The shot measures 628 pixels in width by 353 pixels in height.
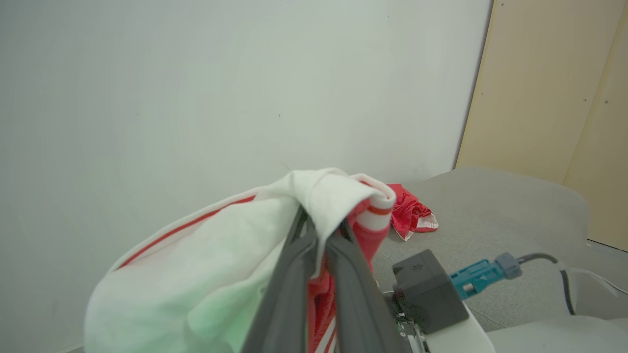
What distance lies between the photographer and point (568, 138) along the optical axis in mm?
1190

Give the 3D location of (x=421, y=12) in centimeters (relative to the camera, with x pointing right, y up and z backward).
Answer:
(45.9, 76.2, -99.1)

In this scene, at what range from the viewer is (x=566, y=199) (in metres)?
0.743

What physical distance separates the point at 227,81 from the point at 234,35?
11.2cm

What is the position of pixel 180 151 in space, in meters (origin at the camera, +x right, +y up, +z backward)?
(-0.332, 0.093, -0.583)

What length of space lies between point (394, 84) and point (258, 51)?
0.636 metres

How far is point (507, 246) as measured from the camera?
52.0 cm

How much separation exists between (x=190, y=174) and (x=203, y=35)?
0.335 meters

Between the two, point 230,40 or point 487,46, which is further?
point 487,46

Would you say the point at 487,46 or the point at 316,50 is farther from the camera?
the point at 487,46

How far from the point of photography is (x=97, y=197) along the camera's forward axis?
1.646 feet

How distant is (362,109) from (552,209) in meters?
0.692

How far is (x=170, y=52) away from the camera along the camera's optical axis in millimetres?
508

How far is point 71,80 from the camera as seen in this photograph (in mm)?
423

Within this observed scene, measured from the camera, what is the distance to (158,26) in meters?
0.482

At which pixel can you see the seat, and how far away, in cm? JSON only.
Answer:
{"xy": [491, 211], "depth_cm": 65.8}

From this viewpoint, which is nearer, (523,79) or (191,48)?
(191,48)

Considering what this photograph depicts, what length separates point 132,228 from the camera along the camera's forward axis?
56.2cm
